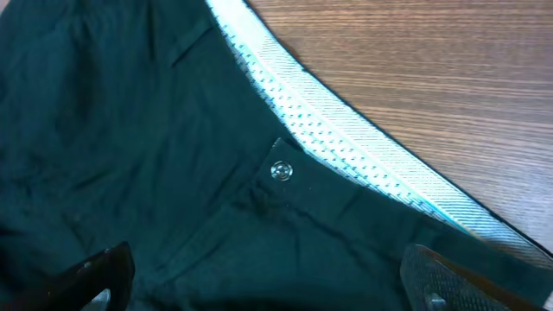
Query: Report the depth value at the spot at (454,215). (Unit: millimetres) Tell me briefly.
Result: In camera coordinates, the spot at (454,215) has a depth of 194 millimetres.
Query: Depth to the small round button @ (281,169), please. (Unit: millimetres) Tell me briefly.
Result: Along the camera's viewing axis, the small round button @ (281,169) is 219 millimetres out.
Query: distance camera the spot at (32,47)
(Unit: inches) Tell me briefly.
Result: The camera is separated from the spot at (32,47) by 10.6 inches.
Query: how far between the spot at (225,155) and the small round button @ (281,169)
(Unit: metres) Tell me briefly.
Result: The spot at (225,155) and the small round button @ (281,169) are 0.048 metres apart.
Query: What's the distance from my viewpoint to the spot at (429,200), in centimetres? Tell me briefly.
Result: From where the picture was taken, the spot at (429,200) is about 19.7 centimetres away.
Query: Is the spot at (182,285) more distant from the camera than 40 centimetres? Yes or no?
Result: No.
